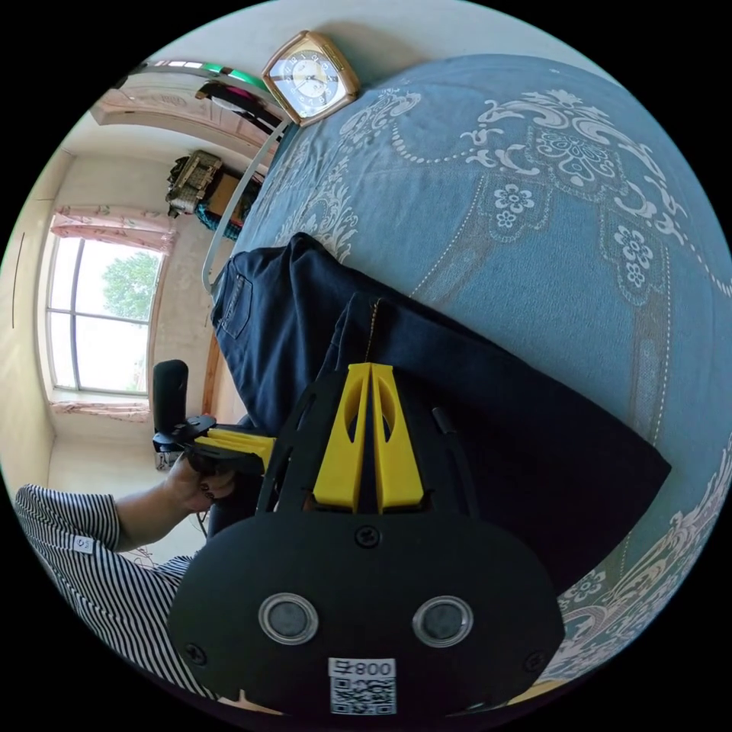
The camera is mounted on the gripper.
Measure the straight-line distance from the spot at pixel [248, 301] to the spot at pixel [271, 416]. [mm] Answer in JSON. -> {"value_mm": 484}
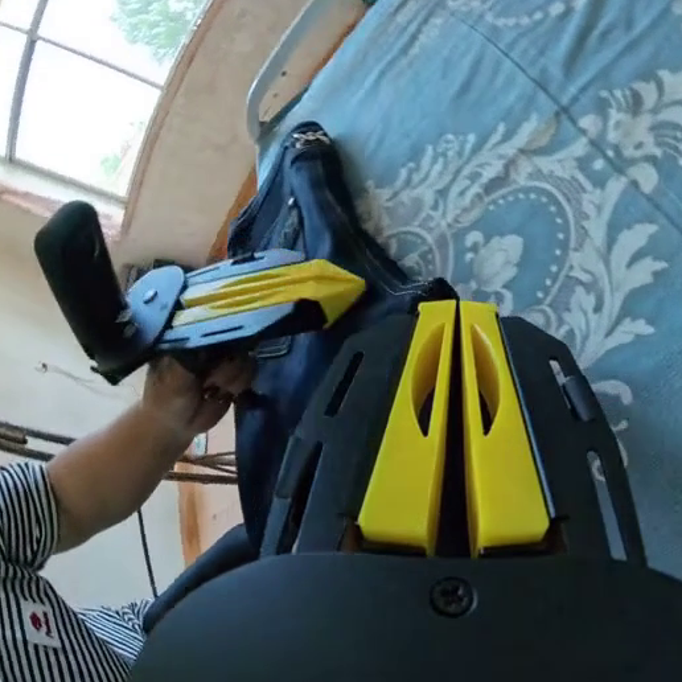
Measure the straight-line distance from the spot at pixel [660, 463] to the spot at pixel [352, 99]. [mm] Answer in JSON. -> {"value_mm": 907}
